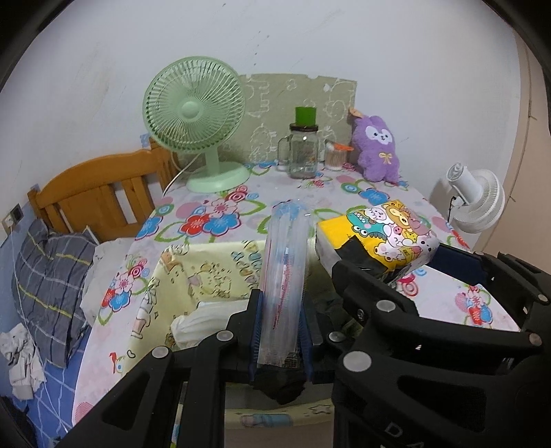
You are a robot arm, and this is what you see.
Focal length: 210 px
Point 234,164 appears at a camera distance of 575 millimeters.
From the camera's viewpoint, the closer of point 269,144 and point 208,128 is point 208,128.
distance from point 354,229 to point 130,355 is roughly 178 millimeters
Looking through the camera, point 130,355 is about 109 millimeters away.
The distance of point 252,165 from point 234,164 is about 72 millimeters.
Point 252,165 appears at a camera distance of 626 millimeters.
